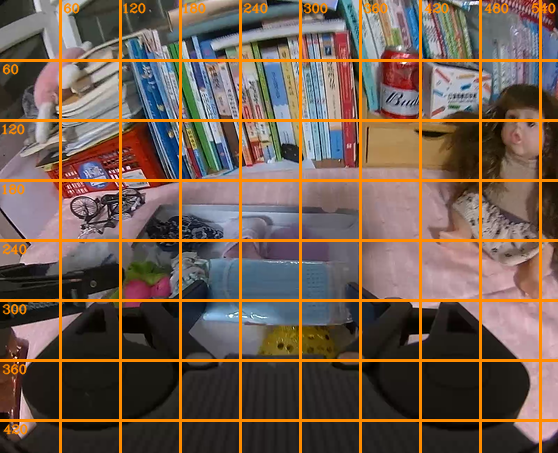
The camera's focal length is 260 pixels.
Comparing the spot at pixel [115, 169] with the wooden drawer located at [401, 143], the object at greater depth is the spot at pixel [115, 169].
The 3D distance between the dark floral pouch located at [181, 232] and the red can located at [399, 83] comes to 35.6 centimeters.
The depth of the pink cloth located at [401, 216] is 32.7 centimeters.
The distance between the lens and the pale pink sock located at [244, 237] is 26.0 centimeters.
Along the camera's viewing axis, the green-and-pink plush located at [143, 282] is 24.5 centimeters out.
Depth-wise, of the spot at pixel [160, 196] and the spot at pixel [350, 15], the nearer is the spot at pixel [350, 15].
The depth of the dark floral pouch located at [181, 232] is 30.7 centimeters.
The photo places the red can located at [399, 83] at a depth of 29.8 centimeters.
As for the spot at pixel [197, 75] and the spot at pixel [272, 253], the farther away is the spot at pixel [197, 75].
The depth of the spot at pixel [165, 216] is 37.7 centimeters.
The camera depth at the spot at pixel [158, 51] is 30.8 centimeters.
